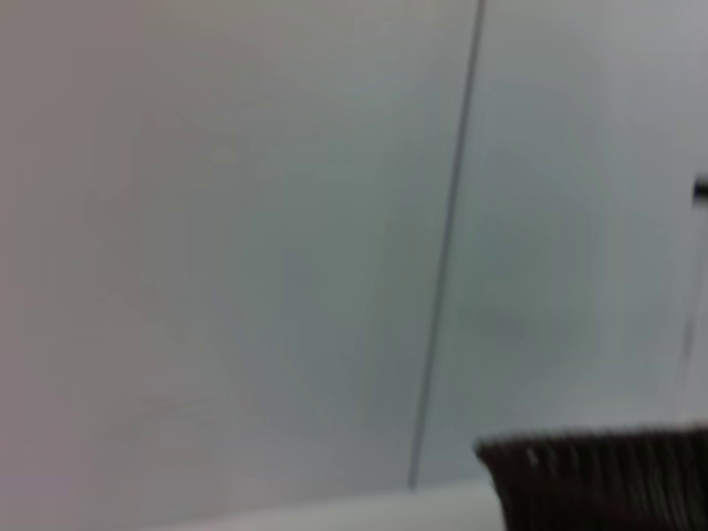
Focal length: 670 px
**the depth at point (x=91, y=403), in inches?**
Roughly 17.9 inches.

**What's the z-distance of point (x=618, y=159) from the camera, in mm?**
664 millimeters from the camera.

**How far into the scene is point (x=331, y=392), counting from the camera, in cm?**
Its depth is about 56.6 centimeters.

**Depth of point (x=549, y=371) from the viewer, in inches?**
Maybe 27.8 inches.

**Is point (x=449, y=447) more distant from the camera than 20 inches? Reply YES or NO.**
YES

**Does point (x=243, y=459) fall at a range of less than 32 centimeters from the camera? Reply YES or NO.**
NO

